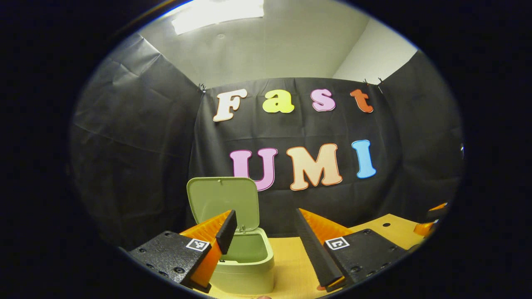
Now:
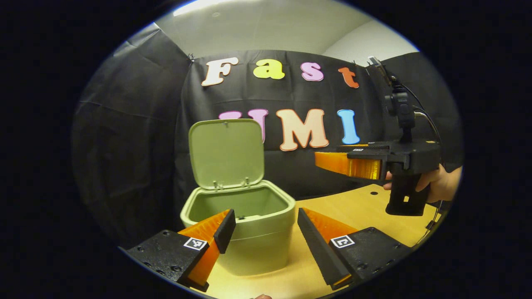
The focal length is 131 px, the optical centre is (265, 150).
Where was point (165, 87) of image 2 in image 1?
[176, 122]
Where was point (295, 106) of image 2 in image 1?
[306, 142]
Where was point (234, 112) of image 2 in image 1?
[244, 151]
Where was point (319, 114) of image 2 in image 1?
[332, 149]
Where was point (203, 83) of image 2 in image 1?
[214, 118]
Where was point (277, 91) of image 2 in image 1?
[287, 127]
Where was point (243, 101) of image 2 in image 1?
[253, 139]
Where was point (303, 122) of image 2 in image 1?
[315, 159]
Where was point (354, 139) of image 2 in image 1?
[370, 172]
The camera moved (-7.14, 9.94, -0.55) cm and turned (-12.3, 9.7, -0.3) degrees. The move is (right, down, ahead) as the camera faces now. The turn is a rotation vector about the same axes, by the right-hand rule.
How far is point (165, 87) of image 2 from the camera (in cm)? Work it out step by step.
Same point in image 1: (176, 122)
Lens distortion: too large to triangulate
Depth ≈ 54.1 cm
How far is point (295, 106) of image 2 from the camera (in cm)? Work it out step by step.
Same point in image 1: (306, 142)
Lens distortion: too large to triangulate
Depth ≈ 79.3 cm
